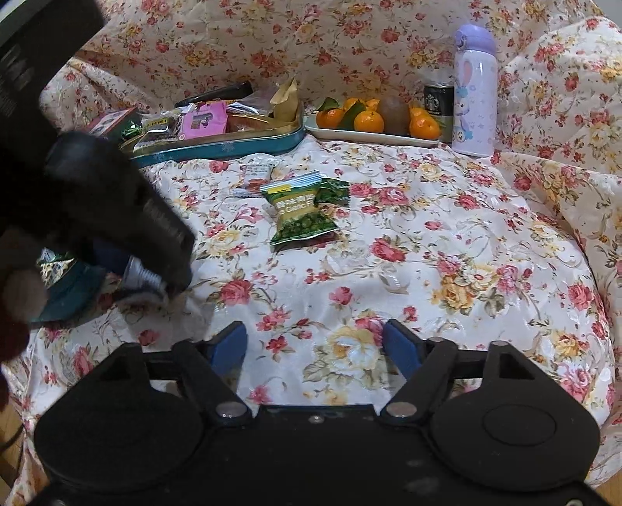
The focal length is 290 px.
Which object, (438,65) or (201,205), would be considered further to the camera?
(438,65)

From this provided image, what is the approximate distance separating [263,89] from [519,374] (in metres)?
0.493

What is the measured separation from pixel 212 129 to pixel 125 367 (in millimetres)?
350

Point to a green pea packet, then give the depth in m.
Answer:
[301,211], 0.214 m

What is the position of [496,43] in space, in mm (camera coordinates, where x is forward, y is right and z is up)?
(281, 264, 315)

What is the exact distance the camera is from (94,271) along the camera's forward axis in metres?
0.176

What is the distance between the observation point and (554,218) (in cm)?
23.2

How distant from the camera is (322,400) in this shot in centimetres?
13.4

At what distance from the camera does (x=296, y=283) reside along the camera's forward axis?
191 millimetres

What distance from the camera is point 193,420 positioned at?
0.050 m

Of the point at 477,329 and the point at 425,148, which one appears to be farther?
the point at 425,148

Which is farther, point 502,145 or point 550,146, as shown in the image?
point 502,145

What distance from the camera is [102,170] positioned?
0.214 ft

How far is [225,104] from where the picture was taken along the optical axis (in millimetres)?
359

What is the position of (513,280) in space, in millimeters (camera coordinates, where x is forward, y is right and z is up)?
(174, 140, -17)

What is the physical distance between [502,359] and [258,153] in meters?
0.326

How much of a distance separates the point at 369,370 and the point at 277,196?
0.150m

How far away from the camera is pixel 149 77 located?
0.418 m

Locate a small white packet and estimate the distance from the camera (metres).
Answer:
(255,176), 0.276 metres
